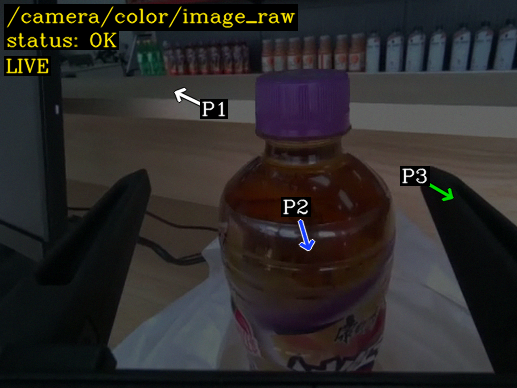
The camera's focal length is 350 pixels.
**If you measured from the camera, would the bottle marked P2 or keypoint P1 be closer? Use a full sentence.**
Looking at the bottle marked P2 and keypoint P1, the camera sits closer to the bottle marked P2.

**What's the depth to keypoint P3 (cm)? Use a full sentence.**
The estimated depth of keypoint P3 from the camera is 10.2 centimetres.

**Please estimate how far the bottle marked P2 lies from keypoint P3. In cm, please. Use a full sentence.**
The bottle marked P2 and keypoint P3 sit about 4.4 centimetres from each other.

